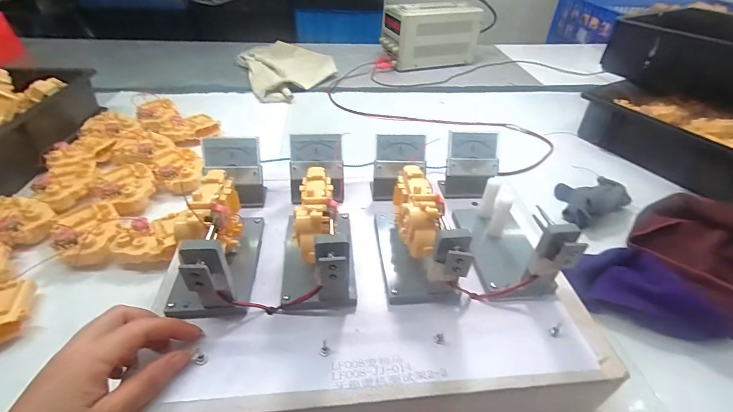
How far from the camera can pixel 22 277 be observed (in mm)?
387

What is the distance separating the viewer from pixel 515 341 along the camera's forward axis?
0.999ft

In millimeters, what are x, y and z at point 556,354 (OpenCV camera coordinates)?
(160, 125, 295)

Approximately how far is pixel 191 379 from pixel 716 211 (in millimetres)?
674

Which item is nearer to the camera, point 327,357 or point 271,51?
point 327,357

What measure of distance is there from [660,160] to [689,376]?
41.7 centimetres

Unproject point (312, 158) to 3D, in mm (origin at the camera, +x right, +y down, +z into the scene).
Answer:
(-64, -56, 416)

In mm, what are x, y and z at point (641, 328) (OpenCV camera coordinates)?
(309, 137, 395)

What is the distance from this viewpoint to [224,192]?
33.1 cm

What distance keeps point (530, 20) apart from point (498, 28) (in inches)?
7.53

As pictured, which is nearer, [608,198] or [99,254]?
[99,254]

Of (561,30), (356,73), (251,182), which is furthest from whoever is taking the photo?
(561,30)

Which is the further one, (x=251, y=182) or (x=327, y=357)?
(x=251, y=182)

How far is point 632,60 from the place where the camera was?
2.333 ft

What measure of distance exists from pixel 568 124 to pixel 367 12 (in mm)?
1646

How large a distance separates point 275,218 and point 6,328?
0.898 feet

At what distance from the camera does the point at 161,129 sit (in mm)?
634

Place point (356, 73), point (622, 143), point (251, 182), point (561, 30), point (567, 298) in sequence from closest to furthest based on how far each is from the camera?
1. point (567, 298)
2. point (251, 182)
3. point (622, 143)
4. point (356, 73)
5. point (561, 30)

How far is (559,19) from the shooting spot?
5.535 feet

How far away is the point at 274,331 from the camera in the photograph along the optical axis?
0.989 feet

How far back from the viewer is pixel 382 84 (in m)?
0.92

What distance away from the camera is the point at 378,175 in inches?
16.78

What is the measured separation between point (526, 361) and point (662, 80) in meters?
0.71
